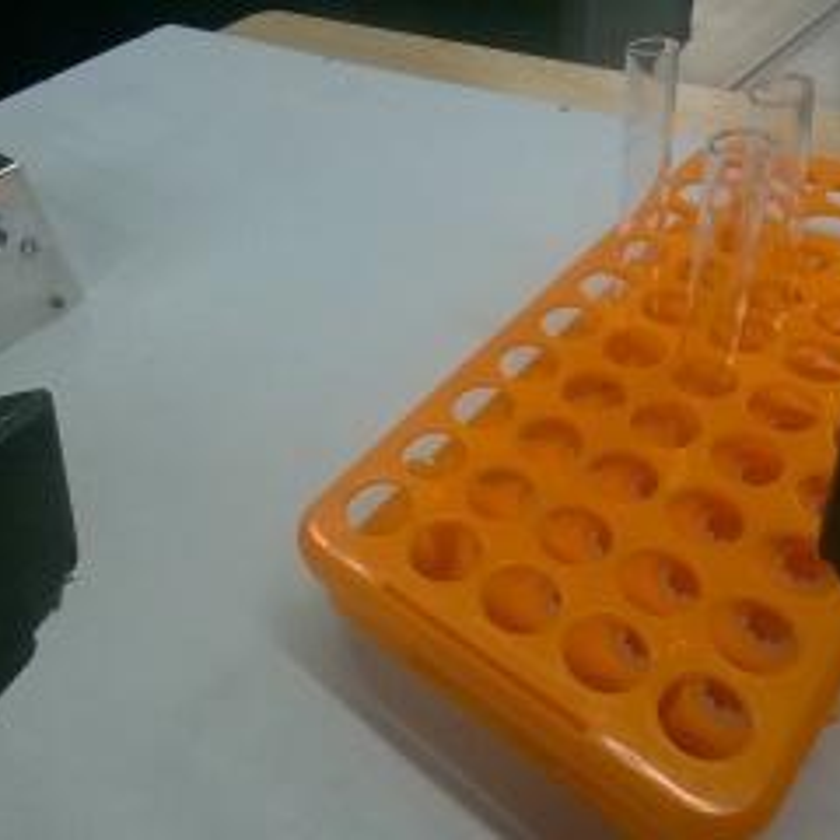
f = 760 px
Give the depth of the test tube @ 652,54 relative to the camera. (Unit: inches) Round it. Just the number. 9
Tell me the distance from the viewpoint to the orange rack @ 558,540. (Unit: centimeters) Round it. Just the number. 19
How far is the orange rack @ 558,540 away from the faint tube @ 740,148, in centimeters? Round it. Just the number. 10
